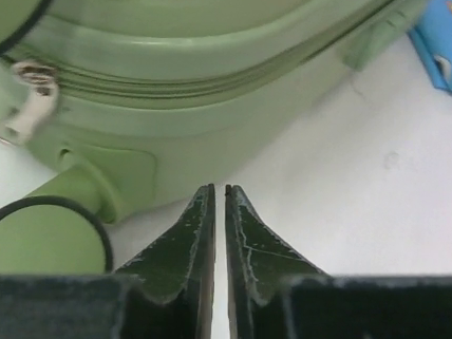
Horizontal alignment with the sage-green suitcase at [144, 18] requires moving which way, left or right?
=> Left
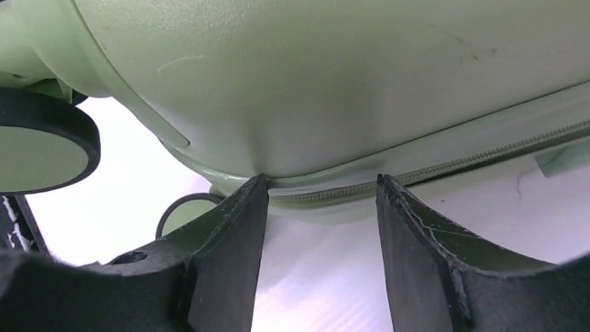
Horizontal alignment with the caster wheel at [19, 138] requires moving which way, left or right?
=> Left
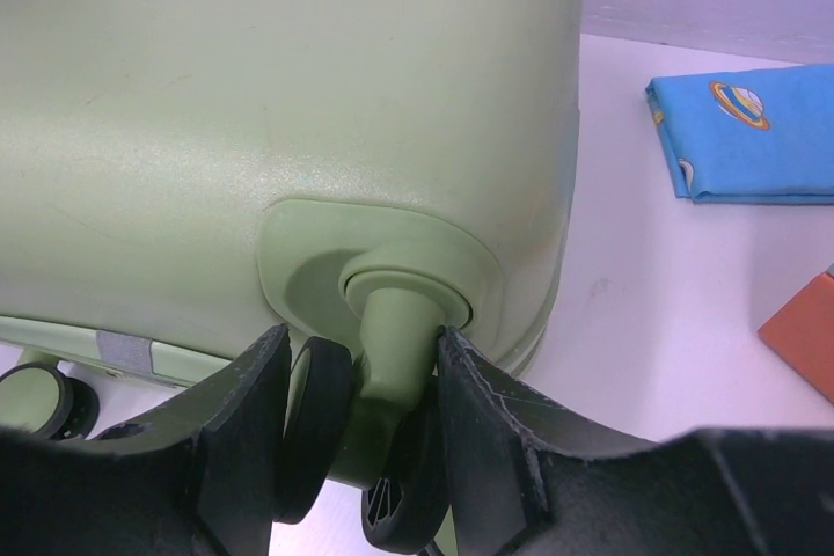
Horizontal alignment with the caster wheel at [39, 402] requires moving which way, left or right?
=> Left
